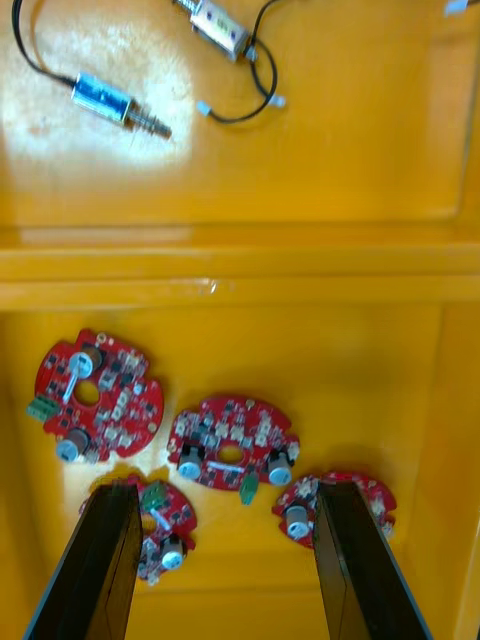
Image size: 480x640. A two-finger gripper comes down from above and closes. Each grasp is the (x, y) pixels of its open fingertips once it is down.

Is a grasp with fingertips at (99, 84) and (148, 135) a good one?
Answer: No

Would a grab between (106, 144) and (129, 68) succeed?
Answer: Yes

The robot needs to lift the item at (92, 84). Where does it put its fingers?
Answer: [[112, 142], [136, 78]]

